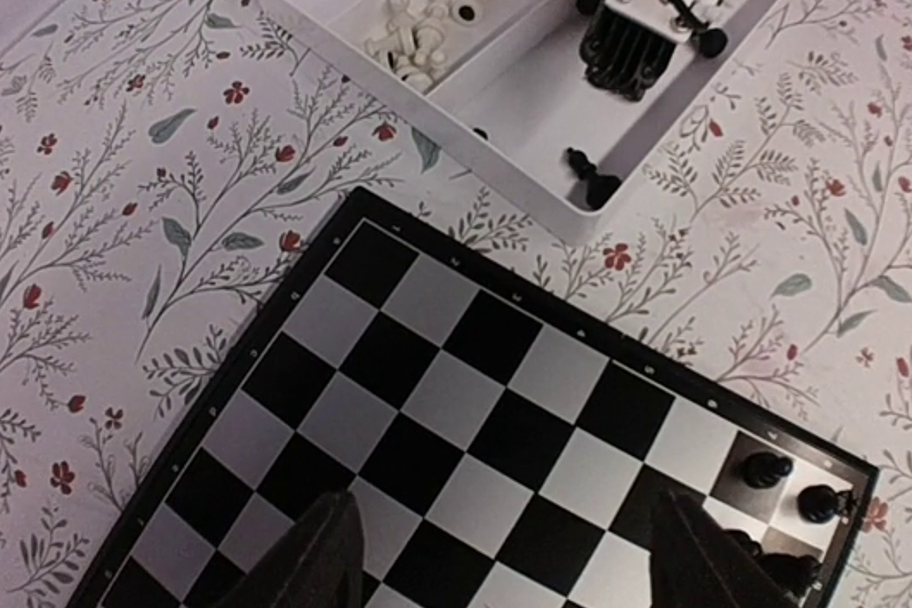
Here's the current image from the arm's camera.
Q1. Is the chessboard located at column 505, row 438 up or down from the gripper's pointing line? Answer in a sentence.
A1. It's down in the gripper's frame.

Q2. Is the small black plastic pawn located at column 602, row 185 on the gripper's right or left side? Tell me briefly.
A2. right

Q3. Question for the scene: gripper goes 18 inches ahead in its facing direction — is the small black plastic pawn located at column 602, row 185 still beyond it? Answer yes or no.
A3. No

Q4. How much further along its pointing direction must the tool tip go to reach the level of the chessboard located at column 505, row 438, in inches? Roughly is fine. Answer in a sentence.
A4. The chessboard is 4 inches ahead.

